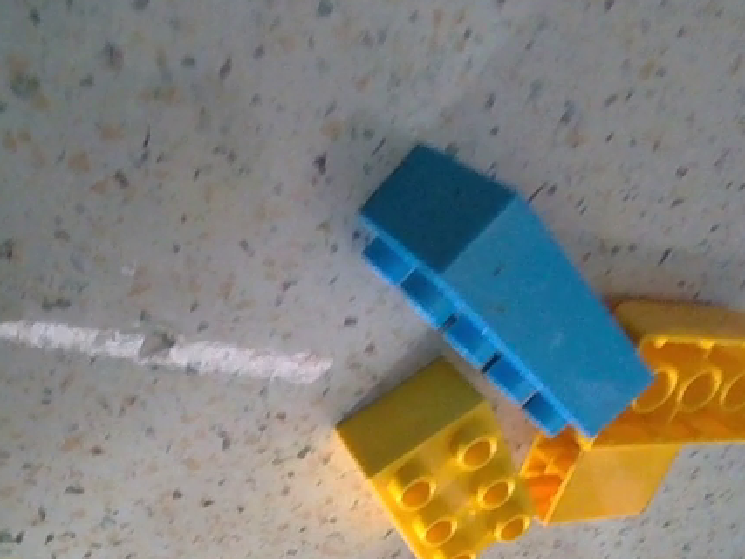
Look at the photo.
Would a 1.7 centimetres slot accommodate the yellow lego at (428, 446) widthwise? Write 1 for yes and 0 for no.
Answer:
0
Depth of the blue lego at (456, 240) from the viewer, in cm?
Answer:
Maybe 11.1 centimetres.
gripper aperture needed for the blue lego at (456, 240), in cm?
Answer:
Close to 2.6 centimetres.
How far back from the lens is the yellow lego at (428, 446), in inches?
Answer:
About 5.8 inches from the camera.
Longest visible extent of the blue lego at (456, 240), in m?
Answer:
around 0.069 metres
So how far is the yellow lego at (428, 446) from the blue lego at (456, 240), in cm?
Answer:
Around 5.3 centimetres, point to point.
